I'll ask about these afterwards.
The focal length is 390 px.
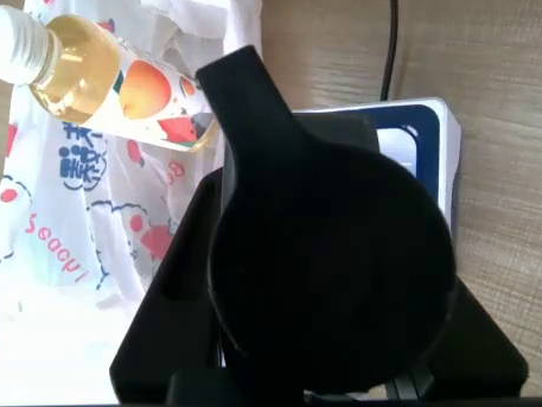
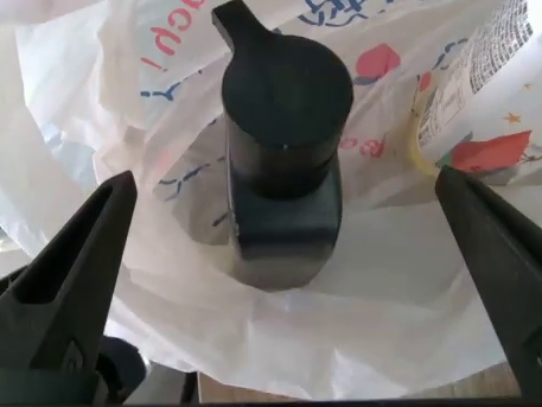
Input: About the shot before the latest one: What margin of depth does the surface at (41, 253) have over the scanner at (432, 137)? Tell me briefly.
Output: The gap is 11.5 cm.
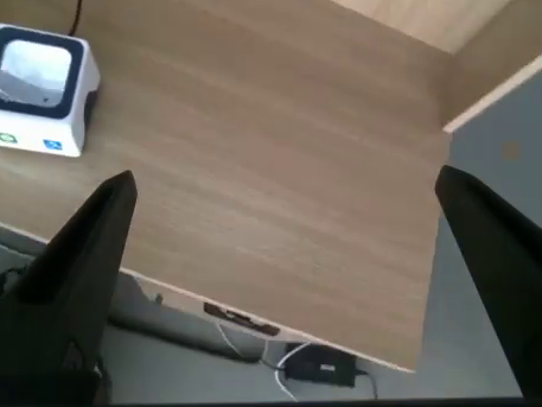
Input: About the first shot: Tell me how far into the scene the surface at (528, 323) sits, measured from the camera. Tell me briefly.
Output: That's 23.0 cm.
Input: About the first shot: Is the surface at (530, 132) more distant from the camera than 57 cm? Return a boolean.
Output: False
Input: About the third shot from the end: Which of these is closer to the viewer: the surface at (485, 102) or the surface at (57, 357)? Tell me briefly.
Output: Looks like the surface at (485, 102).
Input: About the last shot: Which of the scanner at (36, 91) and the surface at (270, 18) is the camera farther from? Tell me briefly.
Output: It's the surface at (270, 18).
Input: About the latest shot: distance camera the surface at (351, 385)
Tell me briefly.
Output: That's 114.0 cm.
